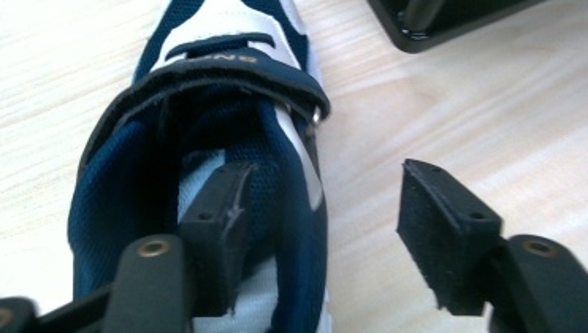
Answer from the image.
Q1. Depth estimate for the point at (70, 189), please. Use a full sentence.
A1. In this image, the depth of the point at (70, 189) is roughly 0.177 m.

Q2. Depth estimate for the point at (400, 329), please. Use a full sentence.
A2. In this image, the depth of the point at (400, 329) is roughly 0.163 m.

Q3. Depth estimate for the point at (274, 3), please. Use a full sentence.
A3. In this image, the depth of the point at (274, 3) is roughly 0.182 m.

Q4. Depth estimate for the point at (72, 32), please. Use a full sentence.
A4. In this image, the depth of the point at (72, 32) is roughly 0.201 m.

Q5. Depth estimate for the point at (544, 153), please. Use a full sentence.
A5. In this image, the depth of the point at (544, 153) is roughly 0.189 m.

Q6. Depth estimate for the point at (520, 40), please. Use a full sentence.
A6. In this image, the depth of the point at (520, 40) is roughly 0.208 m.

